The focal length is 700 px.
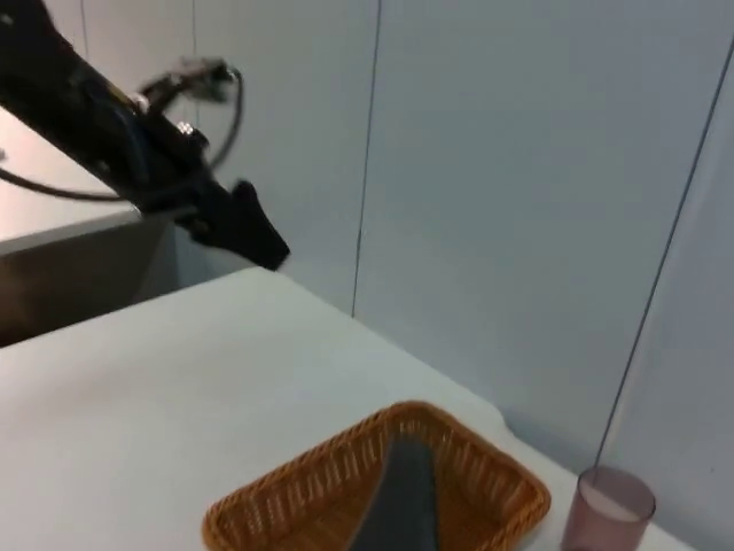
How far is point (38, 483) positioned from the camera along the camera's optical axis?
2.334ft

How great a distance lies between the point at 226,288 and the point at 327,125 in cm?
30.2

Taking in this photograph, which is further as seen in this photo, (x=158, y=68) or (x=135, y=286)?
(x=135, y=286)

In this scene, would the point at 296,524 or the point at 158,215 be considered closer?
the point at 158,215

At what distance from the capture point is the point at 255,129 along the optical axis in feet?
3.60

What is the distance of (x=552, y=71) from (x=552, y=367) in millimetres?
325

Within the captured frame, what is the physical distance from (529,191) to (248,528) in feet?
1.47

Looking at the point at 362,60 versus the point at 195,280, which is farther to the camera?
the point at 195,280

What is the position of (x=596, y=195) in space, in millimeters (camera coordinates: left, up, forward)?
(-232, 100, 704)

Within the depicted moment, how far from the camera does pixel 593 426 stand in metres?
0.79

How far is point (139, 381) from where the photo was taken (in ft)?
2.85

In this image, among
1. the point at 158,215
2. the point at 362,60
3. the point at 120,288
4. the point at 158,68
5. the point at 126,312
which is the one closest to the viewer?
the point at 158,215

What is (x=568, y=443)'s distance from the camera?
0.82 meters

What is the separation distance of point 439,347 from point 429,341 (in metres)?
0.02

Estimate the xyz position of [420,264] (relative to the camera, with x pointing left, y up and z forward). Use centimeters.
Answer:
(-7.2, 4.1, 91.6)

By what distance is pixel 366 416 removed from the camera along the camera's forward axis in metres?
0.85

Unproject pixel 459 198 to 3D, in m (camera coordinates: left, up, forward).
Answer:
(-0.112, 0.117, 0.836)

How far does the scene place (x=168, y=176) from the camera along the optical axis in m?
0.48

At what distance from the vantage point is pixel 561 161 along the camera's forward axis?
2.372ft

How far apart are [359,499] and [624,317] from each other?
1.083 feet

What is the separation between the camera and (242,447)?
78.3 cm

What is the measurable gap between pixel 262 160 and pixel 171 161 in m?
0.64

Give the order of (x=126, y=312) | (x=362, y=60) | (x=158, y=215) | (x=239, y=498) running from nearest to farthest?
(x=158, y=215), (x=239, y=498), (x=362, y=60), (x=126, y=312)
